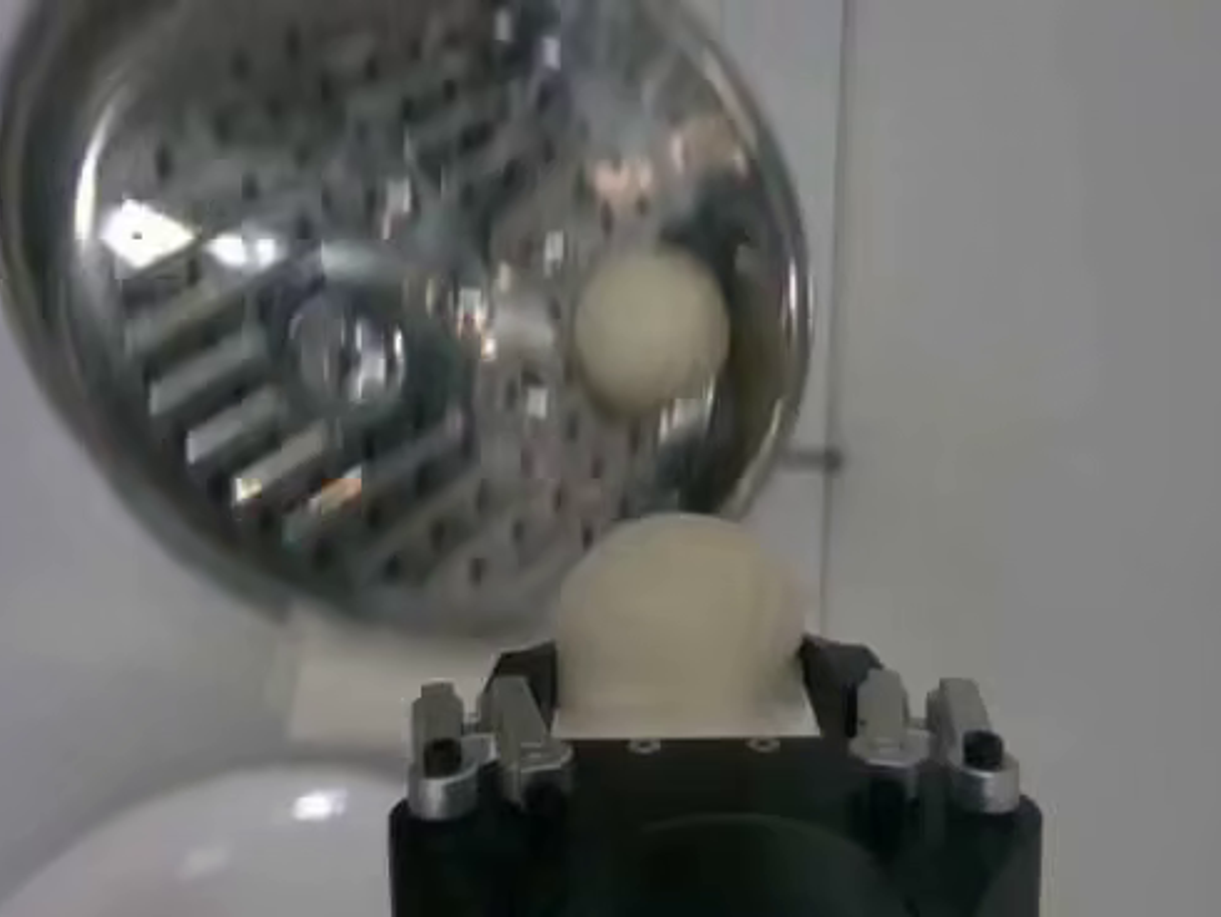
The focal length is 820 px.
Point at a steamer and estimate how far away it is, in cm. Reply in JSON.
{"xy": [143, 399], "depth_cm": 30.9}
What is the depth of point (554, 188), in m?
0.398
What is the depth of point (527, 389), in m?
0.378
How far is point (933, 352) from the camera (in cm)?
57.0
